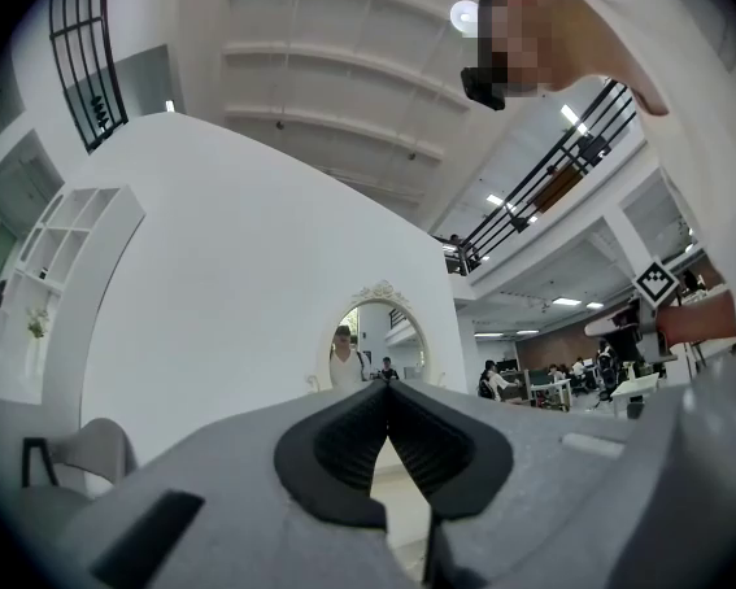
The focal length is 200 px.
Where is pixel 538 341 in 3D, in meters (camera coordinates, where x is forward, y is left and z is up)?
(5.287, -5.826, -1.730)

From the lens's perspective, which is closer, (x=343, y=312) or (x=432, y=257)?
(x=343, y=312)

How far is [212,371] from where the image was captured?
2.164ft

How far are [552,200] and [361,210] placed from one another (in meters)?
3.018

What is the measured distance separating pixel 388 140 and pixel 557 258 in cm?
443.2

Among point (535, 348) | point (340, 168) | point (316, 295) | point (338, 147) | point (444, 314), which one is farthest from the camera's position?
point (535, 348)

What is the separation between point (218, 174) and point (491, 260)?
3561 mm

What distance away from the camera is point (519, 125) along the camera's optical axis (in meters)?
2.419

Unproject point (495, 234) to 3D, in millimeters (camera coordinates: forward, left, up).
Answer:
(3090, -2347, 1115)

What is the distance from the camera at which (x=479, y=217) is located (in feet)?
17.186

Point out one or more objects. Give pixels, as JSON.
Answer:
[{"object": "mirror", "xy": [375, 344]}]

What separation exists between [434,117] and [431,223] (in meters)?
2.802

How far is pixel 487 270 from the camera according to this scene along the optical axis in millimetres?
2893

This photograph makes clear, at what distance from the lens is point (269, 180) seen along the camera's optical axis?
1.107 metres

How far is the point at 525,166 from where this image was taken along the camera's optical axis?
3.542m

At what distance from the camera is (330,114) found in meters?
3.533

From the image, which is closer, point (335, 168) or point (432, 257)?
point (432, 257)

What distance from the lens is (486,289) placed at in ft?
9.910
